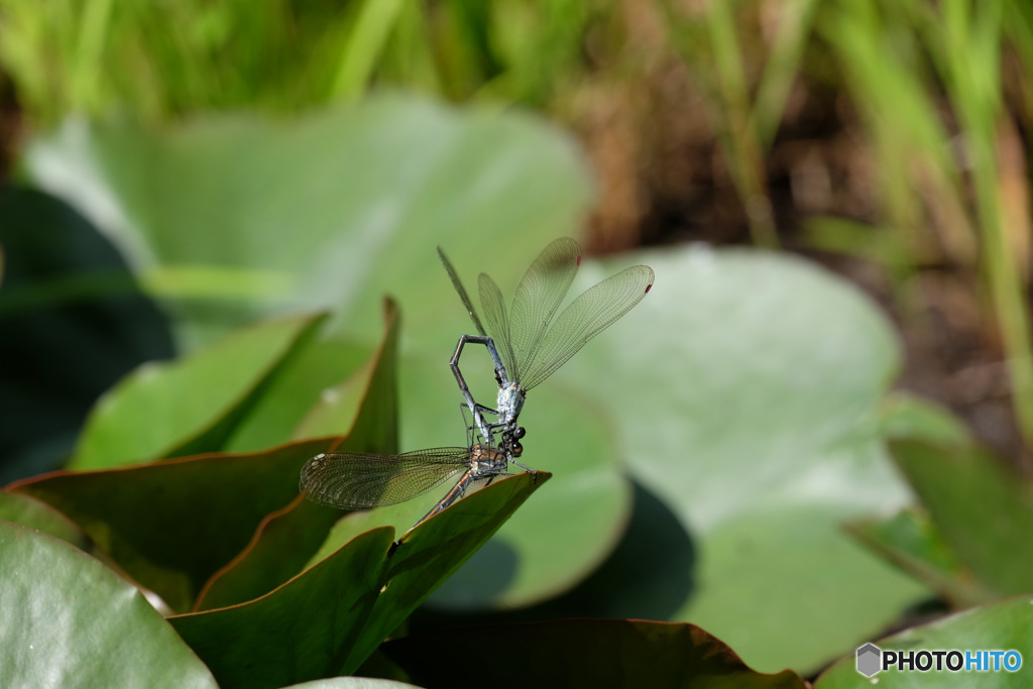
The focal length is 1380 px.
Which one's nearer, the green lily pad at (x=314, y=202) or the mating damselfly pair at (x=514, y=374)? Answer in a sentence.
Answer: Comparing the green lily pad at (x=314, y=202) with the mating damselfly pair at (x=514, y=374), the nearer to the camera is the mating damselfly pair.
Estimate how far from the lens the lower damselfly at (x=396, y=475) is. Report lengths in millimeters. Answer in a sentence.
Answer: From the lens, the lower damselfly at (x=396, y=475) is about 163 mm away.
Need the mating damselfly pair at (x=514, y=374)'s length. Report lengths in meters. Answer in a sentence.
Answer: At full length, the mating damselfly pair at (x=514, y=374) measures close to 0.054 m.
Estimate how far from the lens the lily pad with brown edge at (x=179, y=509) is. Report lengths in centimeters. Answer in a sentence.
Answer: The lily pad with brown edge at (x=179, y=509) has a depth from the camera of 16.5 cm.
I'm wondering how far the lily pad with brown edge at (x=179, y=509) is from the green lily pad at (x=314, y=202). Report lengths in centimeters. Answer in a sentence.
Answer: In the real scene, the green lily pad at (x=314, y=202) and the lily pad with brown edge at (x=179, y=509) are separated by 11.5 cm, point to point.
